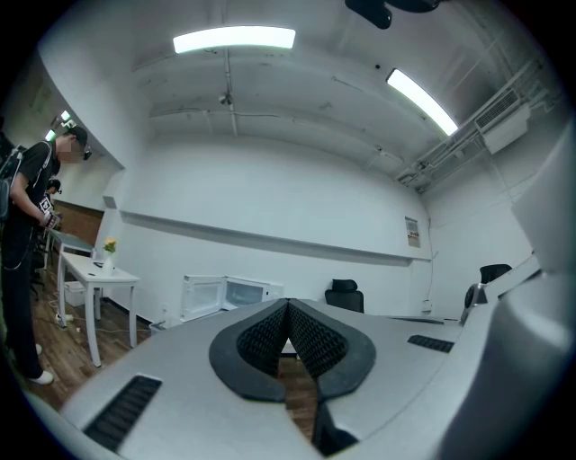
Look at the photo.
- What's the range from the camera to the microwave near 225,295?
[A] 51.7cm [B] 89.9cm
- B
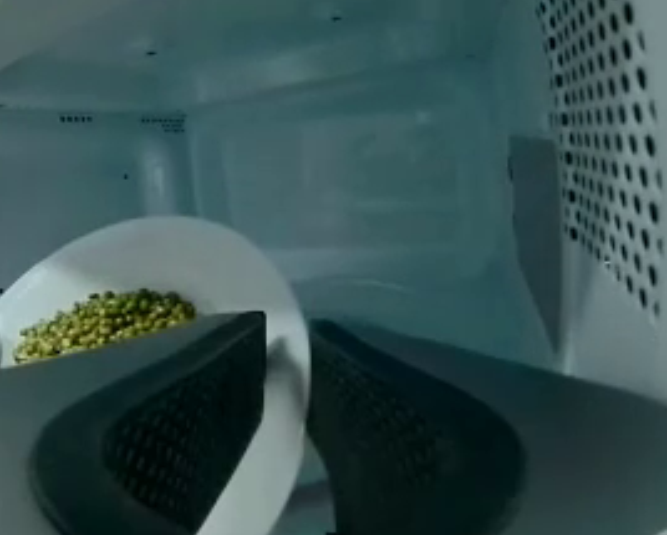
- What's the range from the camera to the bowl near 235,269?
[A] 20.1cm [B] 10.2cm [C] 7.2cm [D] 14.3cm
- D
